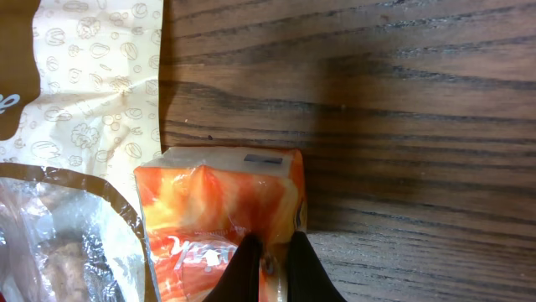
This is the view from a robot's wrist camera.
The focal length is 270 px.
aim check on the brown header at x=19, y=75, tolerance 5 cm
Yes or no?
no

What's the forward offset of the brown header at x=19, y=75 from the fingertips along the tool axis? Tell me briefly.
To be level with the brown header at x=19, y=75, the gripper must still advance 2.7 cm.

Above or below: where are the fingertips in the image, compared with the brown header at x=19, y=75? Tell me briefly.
The fingertips appear below the brown header at x=19, y=75 in the image.

